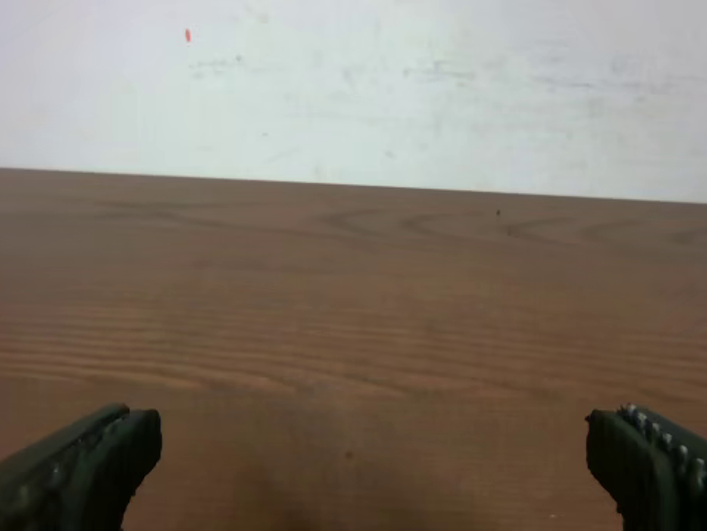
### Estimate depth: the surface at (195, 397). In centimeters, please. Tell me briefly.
Relative to the camera, the surface at (195, 397) sits at a depth of 31.4 centimeters.

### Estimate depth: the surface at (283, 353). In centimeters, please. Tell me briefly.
Relative to the camera, the surface at (283, 353) sits at a depth of 35.0 centimeters.

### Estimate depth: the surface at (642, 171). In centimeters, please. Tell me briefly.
Relative to the camera, the surface at (642, 171) sits at a depth of 58.8 centimeters.

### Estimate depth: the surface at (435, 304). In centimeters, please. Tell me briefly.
Relative to the camera, the surface at (435, 304) sits at a depth of 40.3 centimeters.

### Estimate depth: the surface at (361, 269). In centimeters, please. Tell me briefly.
Relative to the camera, the surface at (361, 269) sits at a depth of 44.8 centimeters.

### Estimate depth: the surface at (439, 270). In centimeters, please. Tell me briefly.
Relative to the camera, the surface at (439, 270) sits at a depth of 44.8 centimeters.

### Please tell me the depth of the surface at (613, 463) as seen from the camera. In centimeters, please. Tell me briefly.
Seen from the camera, the surface at (613, 463) lies at a depth of 9.3 centimeters.

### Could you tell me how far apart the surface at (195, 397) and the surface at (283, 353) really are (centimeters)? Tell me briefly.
The straight-line distance between the surface at (195, 397) and the surface at (283, 353) is 6.6 centimeters.

